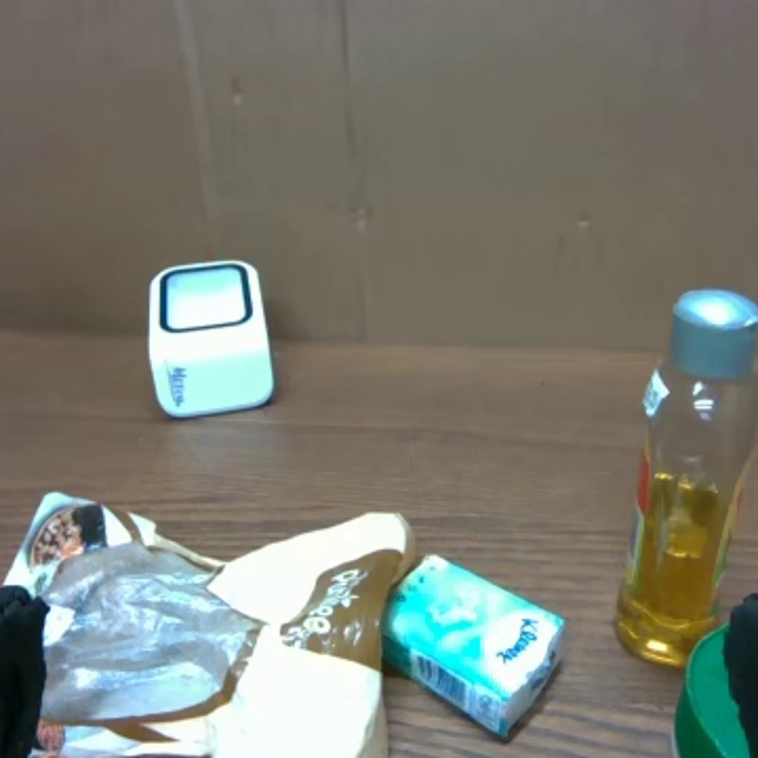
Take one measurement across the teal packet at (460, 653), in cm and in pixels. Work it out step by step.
Physical size ≈ 5.3 cm
Endpoints: (437, 693), (499, 588)
Apparent size = √((499 − 437)² + (693 − 588)²) = 122 px
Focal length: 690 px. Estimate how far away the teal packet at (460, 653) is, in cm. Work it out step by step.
Distance = focal length × physical size ÷ apparent size = 690 × 5.3 ÷ 122 = 30.0 cm
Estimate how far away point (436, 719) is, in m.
0.29
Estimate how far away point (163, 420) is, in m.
0.53
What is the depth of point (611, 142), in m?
0.53
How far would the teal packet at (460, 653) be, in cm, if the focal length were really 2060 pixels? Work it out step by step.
Distance = focal length × physical size ÷ apparent size = 2060 × 5.3 ÷ 122 = 89.5 cm
